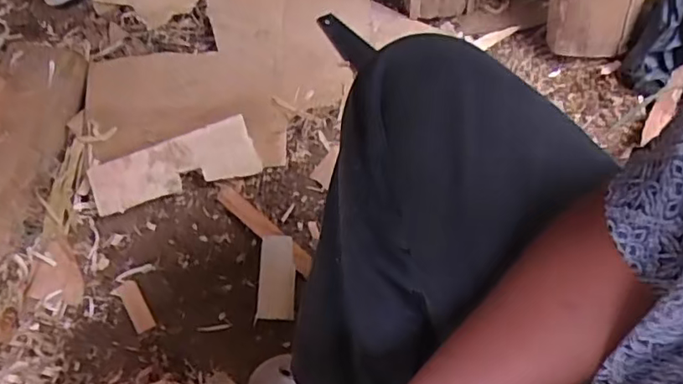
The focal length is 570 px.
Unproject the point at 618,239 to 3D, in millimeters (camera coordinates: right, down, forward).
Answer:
(156, 27, 321)

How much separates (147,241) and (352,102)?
0.45 meters

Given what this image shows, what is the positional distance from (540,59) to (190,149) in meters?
0.55

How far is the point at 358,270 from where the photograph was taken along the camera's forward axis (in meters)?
0.48

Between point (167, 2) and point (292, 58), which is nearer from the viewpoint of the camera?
point (292, 58)

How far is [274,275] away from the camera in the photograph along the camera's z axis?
727 millimetres

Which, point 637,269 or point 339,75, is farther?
point 339,75

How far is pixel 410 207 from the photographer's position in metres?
0.43

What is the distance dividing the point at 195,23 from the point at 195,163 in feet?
0.93

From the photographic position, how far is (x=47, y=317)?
74.8 centimetres

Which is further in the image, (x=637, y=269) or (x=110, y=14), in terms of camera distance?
(x=110, y=14)

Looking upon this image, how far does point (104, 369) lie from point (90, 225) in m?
0.21

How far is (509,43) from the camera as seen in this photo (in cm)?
89.5

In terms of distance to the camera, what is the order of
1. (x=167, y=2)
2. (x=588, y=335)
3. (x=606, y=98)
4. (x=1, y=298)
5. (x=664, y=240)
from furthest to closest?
1. (x=167, y=2)
2. (x=606, y=98)
3. (x=1, y=298)
4. (x=588, y=335)
5. (x=664, y=240)

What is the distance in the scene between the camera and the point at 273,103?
0.84 meters

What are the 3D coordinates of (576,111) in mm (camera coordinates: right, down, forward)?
(344, -117, 833)

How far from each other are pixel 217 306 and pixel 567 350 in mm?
511

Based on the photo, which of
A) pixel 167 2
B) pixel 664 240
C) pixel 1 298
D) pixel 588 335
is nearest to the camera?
pixel 664 240

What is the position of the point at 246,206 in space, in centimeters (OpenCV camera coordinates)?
(-13.2, 2.0, 78.6)

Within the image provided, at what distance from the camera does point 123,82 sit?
2.835 ft

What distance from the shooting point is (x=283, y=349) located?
2.299ft

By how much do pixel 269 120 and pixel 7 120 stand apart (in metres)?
0.38

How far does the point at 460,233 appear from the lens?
0.41 metres
